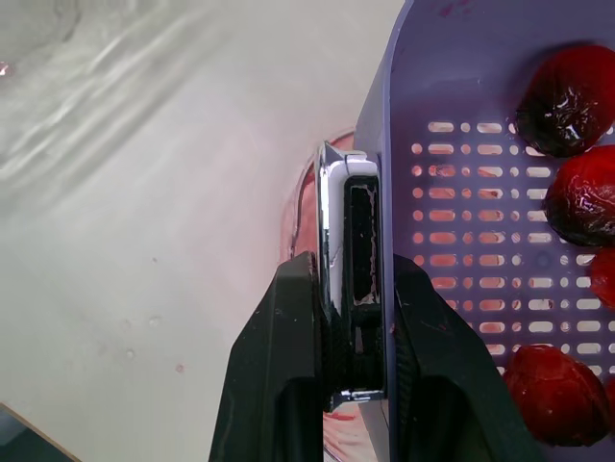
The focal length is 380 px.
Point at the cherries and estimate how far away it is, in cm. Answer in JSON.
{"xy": [567, 87], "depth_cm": 11.9}
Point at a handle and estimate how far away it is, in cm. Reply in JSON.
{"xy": [351, 221], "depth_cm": 7.0}
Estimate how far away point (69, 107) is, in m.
0.218
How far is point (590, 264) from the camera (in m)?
0.141
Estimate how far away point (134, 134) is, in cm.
22.3
